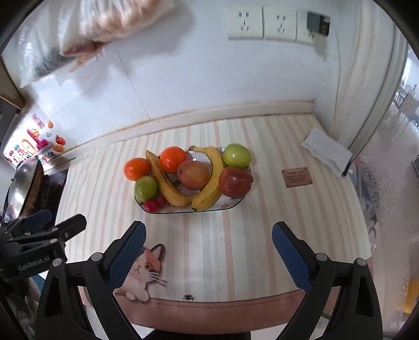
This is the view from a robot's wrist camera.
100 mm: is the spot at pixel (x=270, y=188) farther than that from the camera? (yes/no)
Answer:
yes
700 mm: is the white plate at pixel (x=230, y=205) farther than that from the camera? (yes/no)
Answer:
no
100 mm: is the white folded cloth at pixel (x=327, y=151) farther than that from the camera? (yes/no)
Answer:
yes
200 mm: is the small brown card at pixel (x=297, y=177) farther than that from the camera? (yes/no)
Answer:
yes
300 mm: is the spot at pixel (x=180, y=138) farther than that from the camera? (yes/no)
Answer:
yes
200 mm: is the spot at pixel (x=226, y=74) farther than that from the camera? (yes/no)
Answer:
yes
